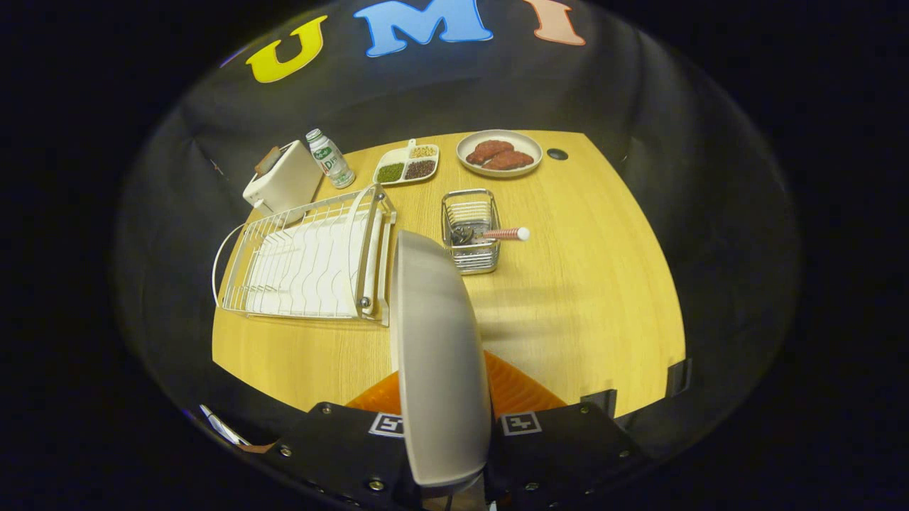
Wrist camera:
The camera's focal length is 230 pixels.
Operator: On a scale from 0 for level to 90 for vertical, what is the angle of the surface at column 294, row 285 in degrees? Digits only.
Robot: 4
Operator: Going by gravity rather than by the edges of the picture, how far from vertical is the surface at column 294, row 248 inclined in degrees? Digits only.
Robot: 85
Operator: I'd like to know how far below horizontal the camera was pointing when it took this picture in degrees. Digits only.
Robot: 60
